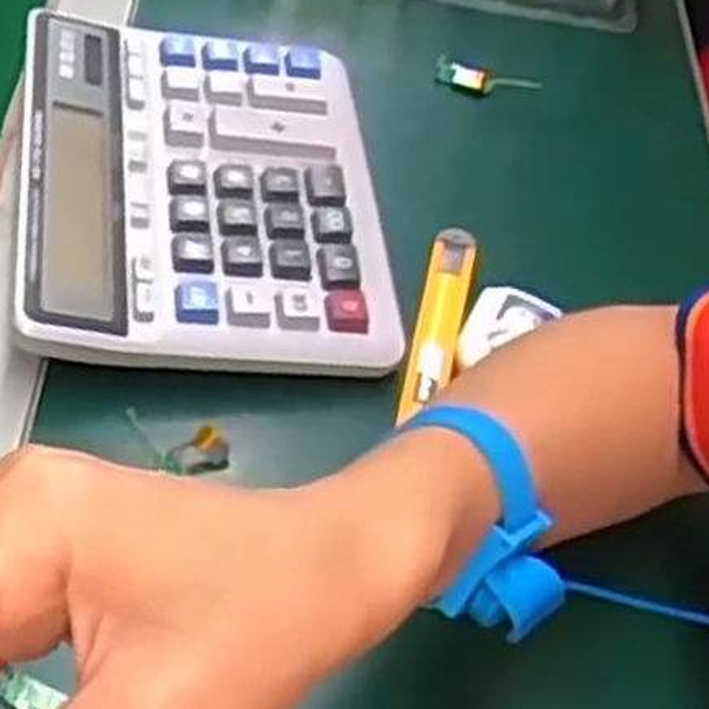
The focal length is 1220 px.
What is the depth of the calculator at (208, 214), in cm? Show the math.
Endpoints: (14, 226), (382, 226)
Physical size ≈ 16.1 cm
Size in pixels = 382 - 14 = 368 px
Distance = focal length * physical size / size in pixels = 1220 * 16.1 / 368 = 53.4 cm
